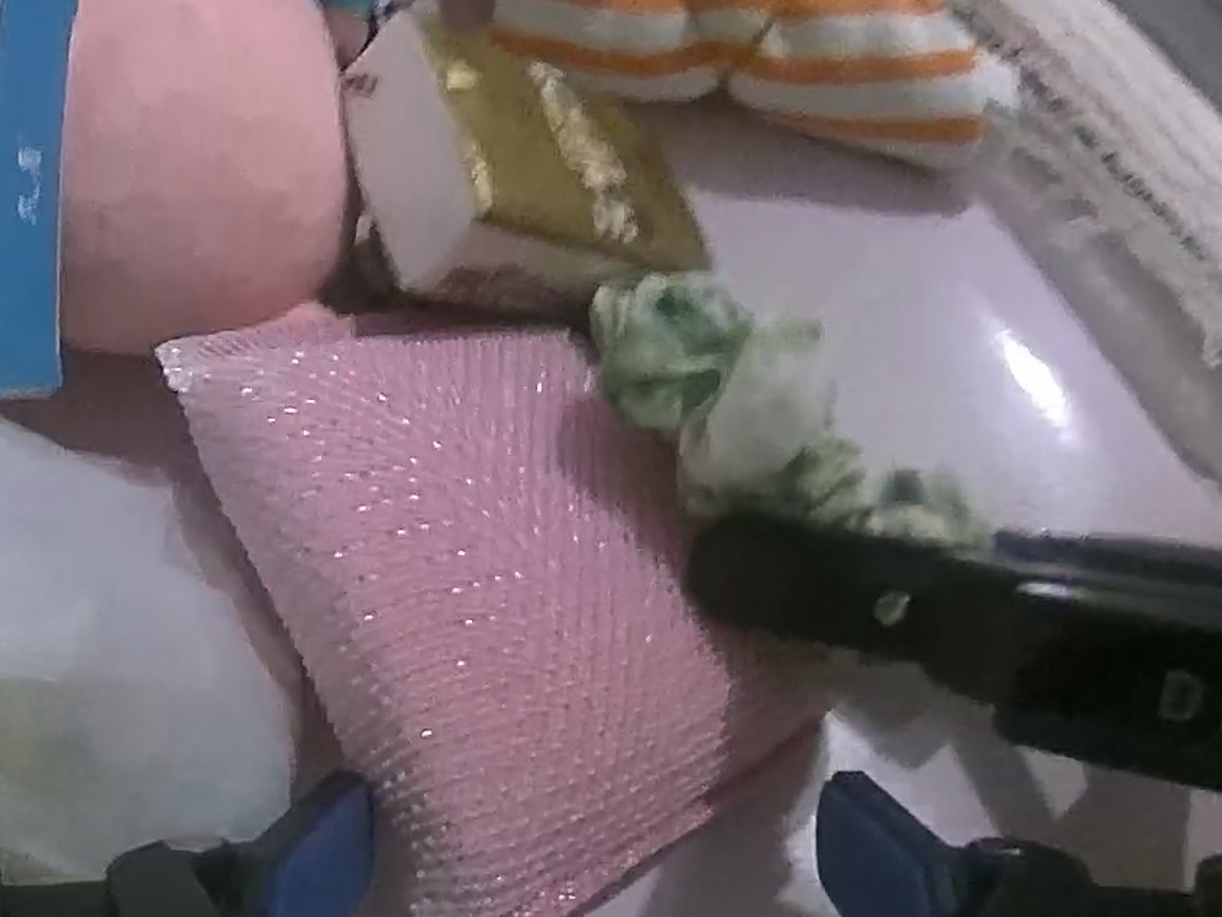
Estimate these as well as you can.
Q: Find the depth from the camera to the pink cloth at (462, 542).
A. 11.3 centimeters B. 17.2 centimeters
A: B
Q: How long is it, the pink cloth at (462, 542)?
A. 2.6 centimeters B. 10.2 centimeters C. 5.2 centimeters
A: B
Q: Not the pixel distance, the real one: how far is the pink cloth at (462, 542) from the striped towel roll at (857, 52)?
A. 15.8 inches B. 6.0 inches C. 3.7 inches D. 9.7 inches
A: B
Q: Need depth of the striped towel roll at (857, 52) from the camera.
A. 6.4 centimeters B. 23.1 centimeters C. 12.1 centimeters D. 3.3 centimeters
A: B
